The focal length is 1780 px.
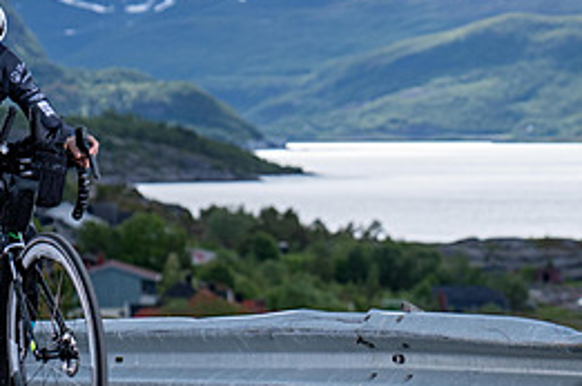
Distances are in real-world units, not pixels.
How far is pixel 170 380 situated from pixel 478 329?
65.0 inches

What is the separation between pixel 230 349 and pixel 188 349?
28 centimetres

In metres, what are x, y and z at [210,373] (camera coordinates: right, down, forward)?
(-0.37, 0.82, 8.07)

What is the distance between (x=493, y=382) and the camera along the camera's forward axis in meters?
7.17

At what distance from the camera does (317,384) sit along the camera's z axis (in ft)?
25.1

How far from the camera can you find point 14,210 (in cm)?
694

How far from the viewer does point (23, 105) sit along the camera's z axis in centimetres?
710

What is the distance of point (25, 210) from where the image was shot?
6.91 metres

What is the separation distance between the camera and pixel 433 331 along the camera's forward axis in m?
7.40

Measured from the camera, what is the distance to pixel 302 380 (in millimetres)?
7716

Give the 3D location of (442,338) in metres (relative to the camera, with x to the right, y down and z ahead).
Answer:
(0.63, 0.60, 7.35)

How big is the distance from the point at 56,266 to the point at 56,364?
50 centimetres

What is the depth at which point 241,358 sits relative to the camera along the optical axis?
799 cm

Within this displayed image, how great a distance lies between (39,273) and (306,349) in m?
1.40

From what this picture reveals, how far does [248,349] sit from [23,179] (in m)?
1.49

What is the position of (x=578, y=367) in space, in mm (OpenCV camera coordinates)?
(1131, 684, 7011)

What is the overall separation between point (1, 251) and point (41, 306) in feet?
0.90

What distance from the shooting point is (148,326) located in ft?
27.4
